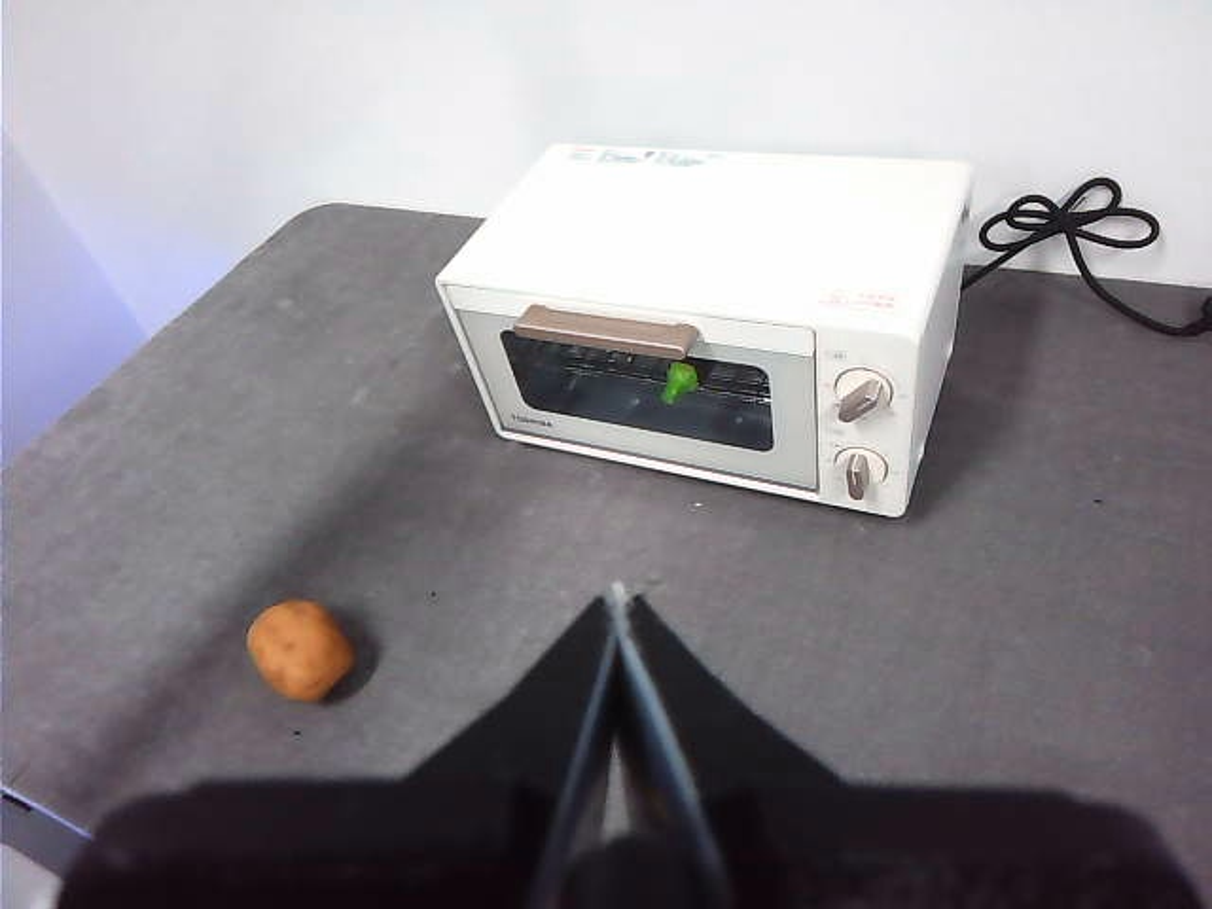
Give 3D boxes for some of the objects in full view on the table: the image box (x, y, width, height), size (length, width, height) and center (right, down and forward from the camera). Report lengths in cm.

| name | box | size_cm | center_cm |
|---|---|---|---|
| orange round object | [246, 600, 108, 103] | [7.1, 6.0, 5.5] | [-22.2, 15.4, 64.9] |

